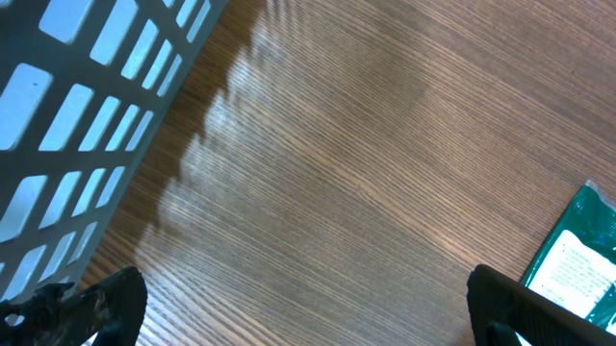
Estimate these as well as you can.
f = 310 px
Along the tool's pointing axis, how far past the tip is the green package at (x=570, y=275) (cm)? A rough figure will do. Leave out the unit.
11
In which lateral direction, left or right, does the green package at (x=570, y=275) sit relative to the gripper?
right
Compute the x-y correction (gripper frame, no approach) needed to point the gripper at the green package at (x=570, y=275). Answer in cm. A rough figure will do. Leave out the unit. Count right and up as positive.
20, -10
